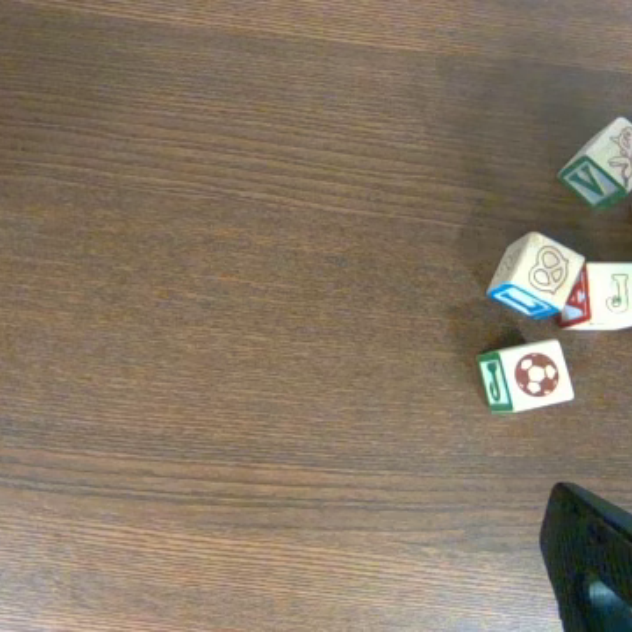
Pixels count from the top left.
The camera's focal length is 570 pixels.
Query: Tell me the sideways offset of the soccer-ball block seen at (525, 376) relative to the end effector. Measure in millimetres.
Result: right 124 mm
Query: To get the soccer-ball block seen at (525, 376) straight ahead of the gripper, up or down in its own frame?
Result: down
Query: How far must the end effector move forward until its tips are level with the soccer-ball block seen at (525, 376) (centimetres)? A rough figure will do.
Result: 16 cm
